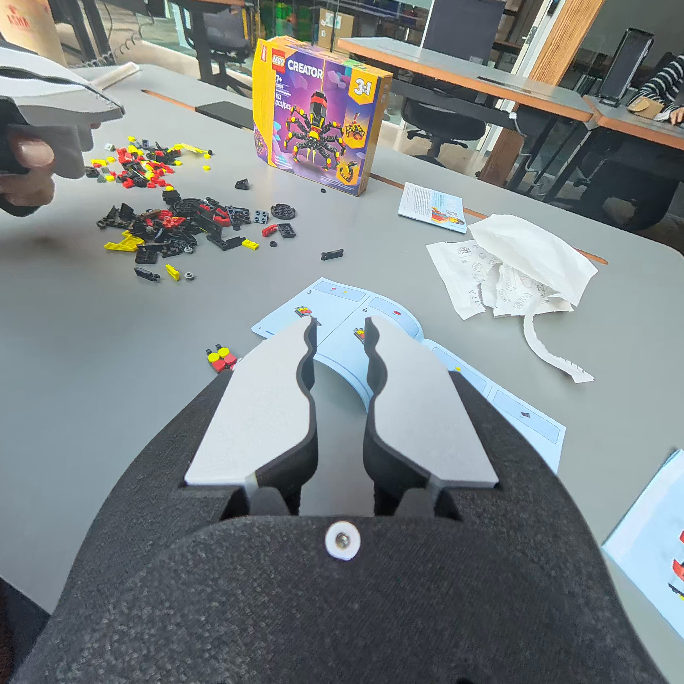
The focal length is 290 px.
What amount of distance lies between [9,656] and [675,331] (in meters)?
0.645

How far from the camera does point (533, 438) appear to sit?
228mm

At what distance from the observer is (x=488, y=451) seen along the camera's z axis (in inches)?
2.72

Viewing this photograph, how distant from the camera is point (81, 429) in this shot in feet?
0.586

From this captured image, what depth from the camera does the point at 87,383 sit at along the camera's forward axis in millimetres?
197

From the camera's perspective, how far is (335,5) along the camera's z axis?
117.73 inches

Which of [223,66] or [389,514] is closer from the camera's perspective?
[389,514]

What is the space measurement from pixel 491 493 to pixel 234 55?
13.136ft

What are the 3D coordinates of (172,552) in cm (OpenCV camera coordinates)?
(-2.8, 3.5, 4.8)

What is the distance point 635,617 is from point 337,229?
41.1 cm

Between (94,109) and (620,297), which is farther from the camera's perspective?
(620,297)

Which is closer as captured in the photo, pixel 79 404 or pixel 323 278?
pixel 79 404

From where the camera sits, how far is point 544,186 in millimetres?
2686

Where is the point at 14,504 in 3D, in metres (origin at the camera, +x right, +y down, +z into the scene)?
(-0.172, 0.086, 0.151)

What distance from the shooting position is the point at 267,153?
45.1cm

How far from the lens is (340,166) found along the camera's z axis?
421mm

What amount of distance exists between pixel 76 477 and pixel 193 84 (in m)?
0.852

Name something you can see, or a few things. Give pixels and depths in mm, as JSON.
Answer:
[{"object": "small leaflet", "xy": [430, 207], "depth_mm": 449}, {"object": "open instruction booklet", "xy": [345, 350], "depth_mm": 224}, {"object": "torn white paper bag", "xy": [517, 269], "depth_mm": 309}, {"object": "grey table", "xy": [73, 352], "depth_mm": 209}]
